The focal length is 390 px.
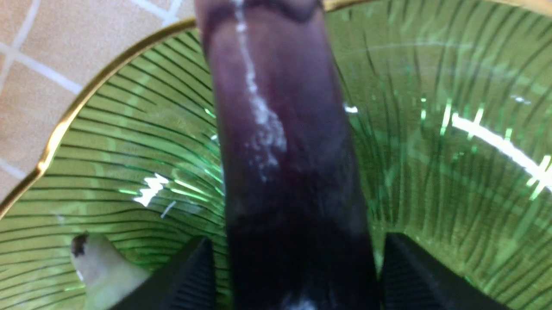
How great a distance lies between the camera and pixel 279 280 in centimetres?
9.4

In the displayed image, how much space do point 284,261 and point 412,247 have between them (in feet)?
0.113

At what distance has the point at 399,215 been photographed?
0.443 feet

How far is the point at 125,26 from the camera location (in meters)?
0.136

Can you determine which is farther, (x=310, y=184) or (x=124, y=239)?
(x=124, y=239)

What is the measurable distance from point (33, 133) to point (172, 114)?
0.053 metres

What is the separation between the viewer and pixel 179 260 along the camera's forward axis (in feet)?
0.321

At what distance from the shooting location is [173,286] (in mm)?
86

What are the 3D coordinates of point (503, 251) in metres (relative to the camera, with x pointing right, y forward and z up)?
(0.073, 0.131, -0.030)

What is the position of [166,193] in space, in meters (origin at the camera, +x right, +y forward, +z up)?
(-0.042, 0.141, -0.011)

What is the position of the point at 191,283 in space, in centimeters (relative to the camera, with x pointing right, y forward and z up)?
(-2.2, 9.5, -3.0)

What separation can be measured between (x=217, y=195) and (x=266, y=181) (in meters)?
0.047

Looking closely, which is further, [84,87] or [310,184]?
[84,87]

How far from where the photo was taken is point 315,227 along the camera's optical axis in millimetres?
96

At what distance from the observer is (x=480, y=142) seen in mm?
128

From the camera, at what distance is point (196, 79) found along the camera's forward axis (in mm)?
135

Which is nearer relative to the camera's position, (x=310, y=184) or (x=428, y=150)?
(x=310, y=184)

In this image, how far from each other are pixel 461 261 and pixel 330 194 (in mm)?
66

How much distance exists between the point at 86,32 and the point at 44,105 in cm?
3.1

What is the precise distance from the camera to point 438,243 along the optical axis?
0.134m

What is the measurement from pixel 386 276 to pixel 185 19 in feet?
0.343
